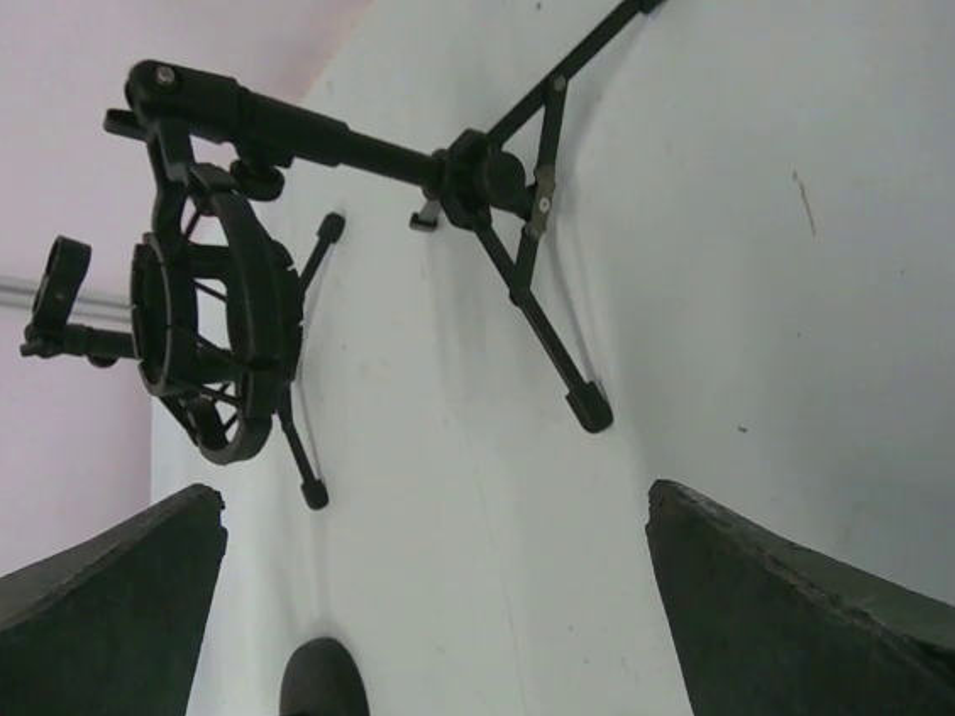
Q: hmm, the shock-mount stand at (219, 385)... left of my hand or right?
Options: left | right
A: left
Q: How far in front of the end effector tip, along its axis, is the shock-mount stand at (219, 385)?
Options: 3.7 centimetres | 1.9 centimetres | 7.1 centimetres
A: 7.1 centimetres
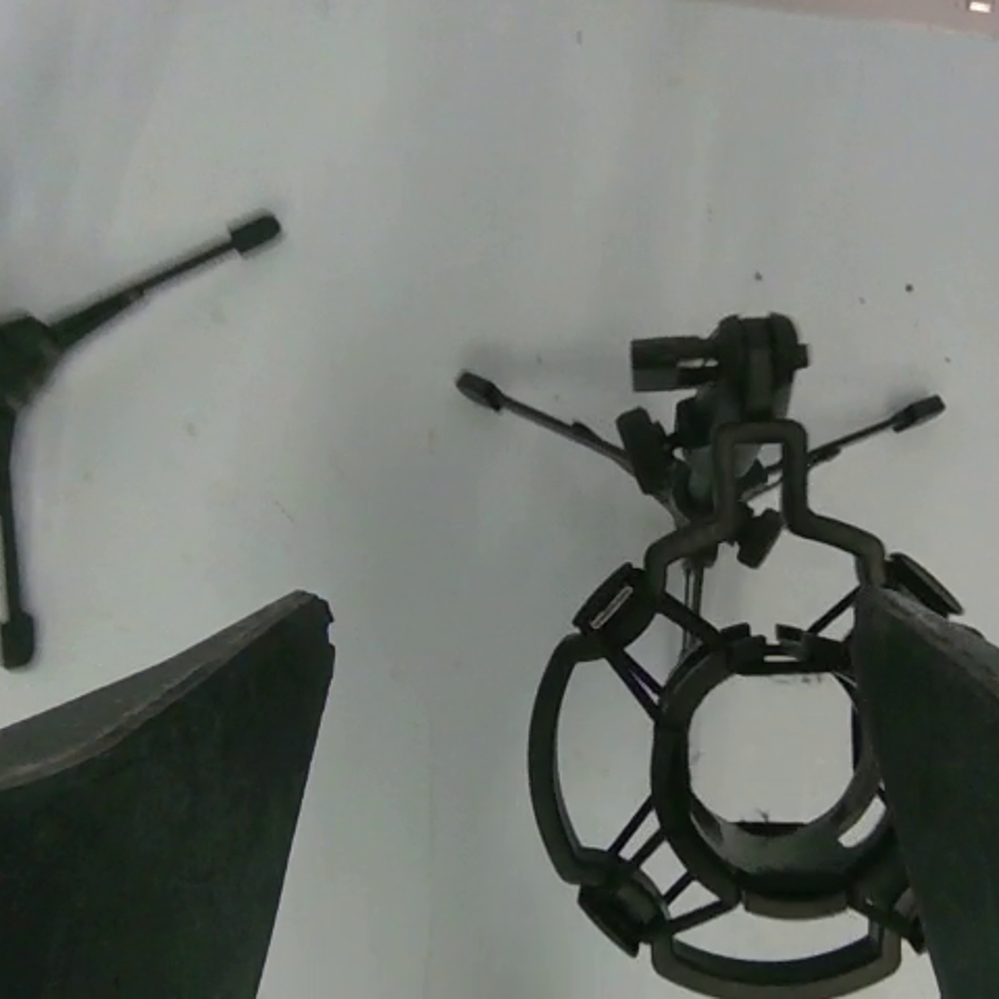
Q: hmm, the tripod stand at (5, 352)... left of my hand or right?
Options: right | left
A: left
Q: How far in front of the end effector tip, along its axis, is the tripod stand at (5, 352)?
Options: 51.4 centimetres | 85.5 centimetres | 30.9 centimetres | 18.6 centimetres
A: 18.6 centimetres
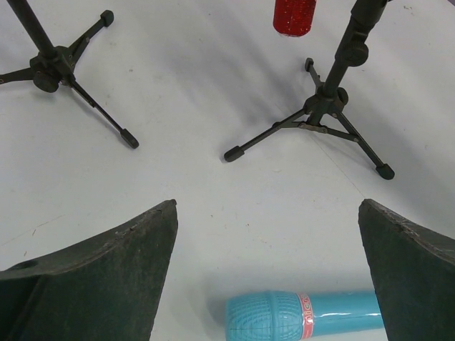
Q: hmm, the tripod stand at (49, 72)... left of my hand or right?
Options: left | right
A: left
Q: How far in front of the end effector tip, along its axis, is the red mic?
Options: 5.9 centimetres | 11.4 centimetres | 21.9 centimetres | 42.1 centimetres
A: 21.9 centimetres
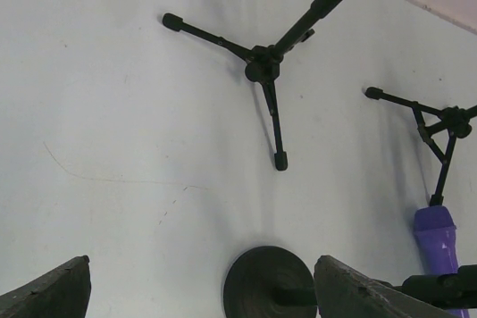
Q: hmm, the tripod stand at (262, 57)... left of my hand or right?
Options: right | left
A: right
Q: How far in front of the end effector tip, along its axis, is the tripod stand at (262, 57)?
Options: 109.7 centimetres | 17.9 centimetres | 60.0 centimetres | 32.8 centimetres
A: 32.8 centimetres
